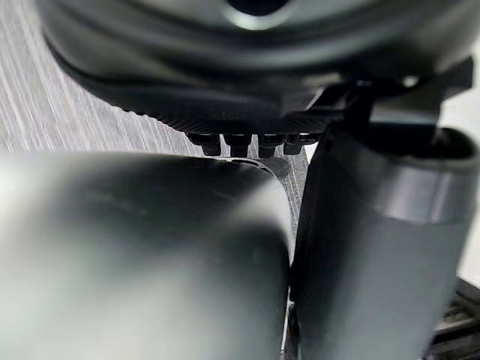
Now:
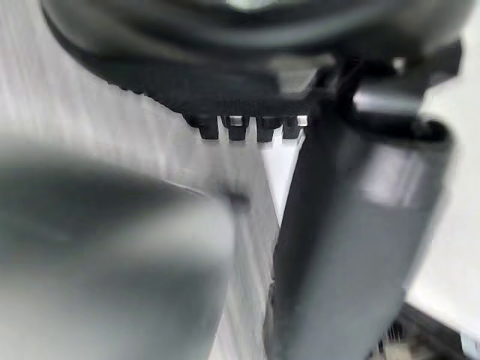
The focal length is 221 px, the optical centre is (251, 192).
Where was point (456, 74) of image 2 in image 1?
moved
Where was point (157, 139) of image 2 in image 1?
hidden
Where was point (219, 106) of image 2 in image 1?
on the gripper
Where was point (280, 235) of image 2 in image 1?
on the gripper
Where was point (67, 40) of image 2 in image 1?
on the gripper
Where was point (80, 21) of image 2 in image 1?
on the gripper
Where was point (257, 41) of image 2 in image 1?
moved
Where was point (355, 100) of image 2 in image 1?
moved
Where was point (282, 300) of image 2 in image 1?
on the gripper
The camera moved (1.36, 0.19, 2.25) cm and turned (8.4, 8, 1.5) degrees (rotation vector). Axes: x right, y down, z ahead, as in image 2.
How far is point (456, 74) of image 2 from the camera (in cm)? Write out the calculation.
In image 1: it moved, so can't triangulate
Estimated depth ≈ 3.8 cm
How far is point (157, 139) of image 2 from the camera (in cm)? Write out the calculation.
In image 1: hidden, so can't triangulate
Estimated depth ≈ 59.3 cm
